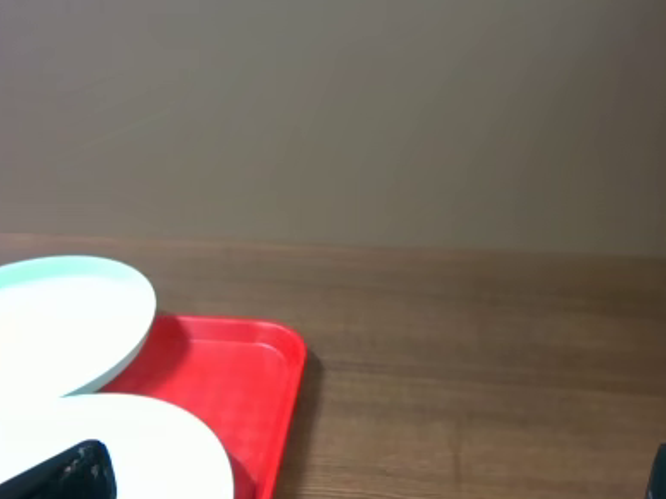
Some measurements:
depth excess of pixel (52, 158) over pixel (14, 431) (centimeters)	28.5
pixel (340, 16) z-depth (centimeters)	53.6
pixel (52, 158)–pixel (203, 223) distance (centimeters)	17.0
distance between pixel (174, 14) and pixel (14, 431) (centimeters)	39.5
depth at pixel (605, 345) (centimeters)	45.0
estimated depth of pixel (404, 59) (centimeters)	54.6
